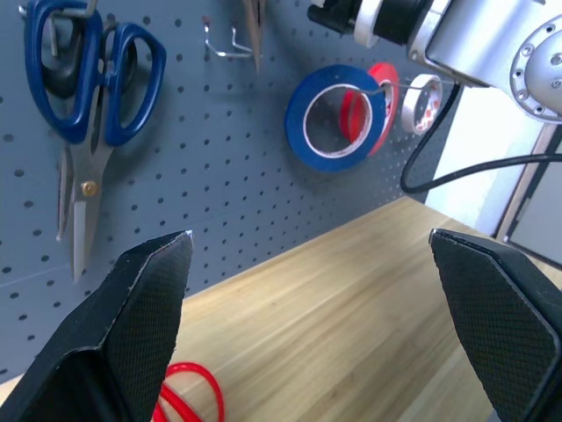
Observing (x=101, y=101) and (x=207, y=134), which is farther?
(x=207, y=134)

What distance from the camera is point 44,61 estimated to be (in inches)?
8.16

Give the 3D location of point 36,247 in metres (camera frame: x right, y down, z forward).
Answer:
(-0.191, 0.028, 0.271)

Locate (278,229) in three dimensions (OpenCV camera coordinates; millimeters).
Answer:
(1, 24, 475)

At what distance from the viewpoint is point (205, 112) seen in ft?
1.034

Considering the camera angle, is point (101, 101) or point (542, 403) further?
point (101, 101)

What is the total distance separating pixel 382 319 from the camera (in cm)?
39.7

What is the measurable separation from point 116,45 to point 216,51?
100mm

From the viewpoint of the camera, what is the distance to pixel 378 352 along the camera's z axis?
1.171 ft

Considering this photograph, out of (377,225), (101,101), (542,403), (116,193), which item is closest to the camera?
(542,403)

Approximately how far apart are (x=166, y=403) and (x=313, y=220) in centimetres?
31.4

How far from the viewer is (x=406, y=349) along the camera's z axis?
36.4 cm

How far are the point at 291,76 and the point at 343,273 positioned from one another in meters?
0.255

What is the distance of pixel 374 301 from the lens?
0.420 m

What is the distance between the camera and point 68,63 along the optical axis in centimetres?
20.7

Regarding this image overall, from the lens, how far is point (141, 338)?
0.068 metres

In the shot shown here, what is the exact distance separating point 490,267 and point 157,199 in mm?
299

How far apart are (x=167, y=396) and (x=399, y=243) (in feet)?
1.267

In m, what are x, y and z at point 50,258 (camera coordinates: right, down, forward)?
(-0.189, 0.039, 0.284)

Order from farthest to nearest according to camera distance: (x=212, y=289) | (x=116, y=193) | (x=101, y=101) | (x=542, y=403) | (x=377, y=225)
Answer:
(x=377, y=225)
(x=212, y=289)
(x=116, y=193)
(x=101, y=101)
(x=542, y=403)

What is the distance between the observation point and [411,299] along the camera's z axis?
43.0 cm

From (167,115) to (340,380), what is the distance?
0.289 meters

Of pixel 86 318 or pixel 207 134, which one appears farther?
pixel 207 134
